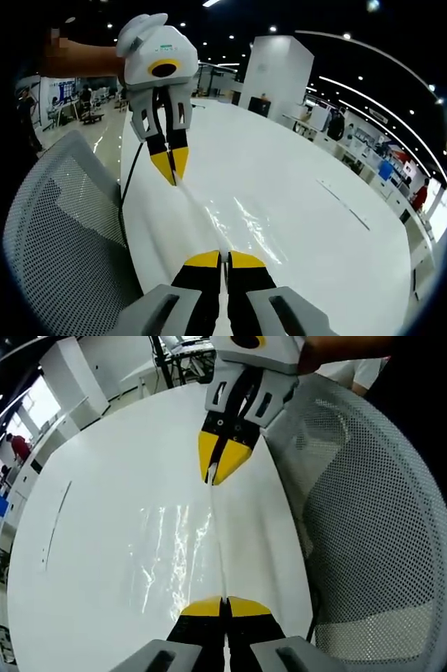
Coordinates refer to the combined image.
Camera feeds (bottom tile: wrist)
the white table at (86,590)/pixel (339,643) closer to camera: pixel (339,643)
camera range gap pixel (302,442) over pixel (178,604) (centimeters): 5.5
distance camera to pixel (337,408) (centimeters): 17.7
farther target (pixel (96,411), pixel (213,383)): pixel (96,411)
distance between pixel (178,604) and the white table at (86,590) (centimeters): 20.1
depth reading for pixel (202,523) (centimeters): 25.7
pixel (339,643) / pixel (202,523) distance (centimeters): 27.1
